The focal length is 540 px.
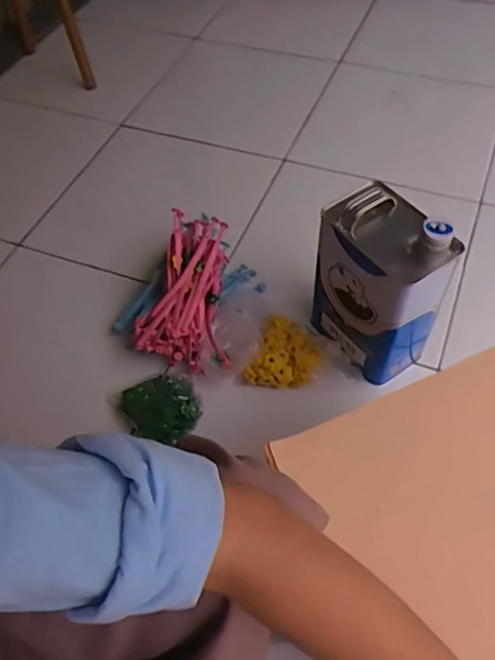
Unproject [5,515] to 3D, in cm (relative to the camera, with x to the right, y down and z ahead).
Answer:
(-9.1, 6.9, 20.0)

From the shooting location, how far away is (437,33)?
1314 millimetres

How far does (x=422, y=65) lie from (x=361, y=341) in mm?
840

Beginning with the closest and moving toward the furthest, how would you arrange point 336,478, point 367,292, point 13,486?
1. point 13,486
2. point 336,478
3. point 367,292

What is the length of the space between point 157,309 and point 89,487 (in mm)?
586

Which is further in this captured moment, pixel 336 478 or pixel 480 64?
pixel 480 64

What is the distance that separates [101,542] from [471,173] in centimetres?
159.7

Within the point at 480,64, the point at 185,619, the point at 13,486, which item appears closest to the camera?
the point at 13,486

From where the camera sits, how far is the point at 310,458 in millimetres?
508

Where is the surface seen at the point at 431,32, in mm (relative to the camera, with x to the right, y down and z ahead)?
(432, -699, 1297)

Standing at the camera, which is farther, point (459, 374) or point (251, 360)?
point (251, 360)

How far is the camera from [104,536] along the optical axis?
0.729 ft

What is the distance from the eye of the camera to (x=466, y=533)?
1.539 ft

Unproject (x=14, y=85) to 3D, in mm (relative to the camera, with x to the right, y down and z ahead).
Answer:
(-507, -533, 1190)

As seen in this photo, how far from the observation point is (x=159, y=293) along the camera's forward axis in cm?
84.1

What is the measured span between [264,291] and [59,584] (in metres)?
0.719

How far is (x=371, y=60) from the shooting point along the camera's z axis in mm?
1271

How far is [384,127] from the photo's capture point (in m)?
1.418

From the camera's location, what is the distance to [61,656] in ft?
1.196

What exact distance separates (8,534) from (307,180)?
0.951 metres

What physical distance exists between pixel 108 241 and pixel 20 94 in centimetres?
41.3

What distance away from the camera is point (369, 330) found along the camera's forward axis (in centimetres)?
74.9

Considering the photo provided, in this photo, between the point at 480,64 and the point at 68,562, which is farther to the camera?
the point at 480,64
